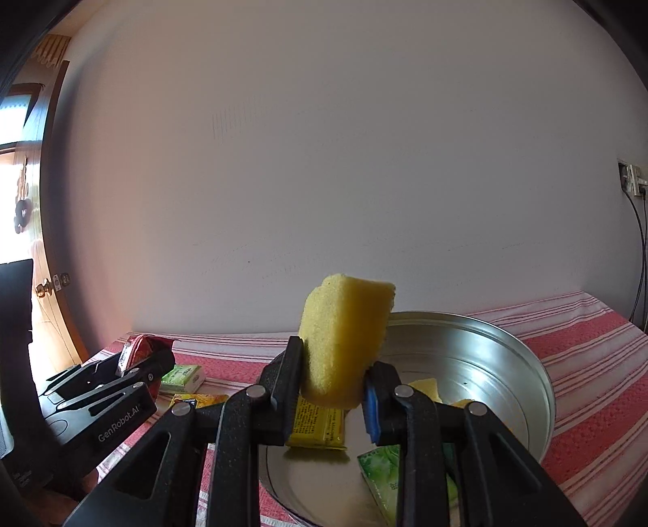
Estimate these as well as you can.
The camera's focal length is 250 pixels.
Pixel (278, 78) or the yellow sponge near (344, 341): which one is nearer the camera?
The yellow sponge near (344, 341).
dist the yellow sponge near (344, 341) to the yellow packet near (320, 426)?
Approximately 6.2 inches.
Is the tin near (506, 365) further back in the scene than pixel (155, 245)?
No.
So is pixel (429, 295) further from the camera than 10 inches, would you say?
Yes.
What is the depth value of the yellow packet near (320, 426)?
Approximately 8.0 inches.
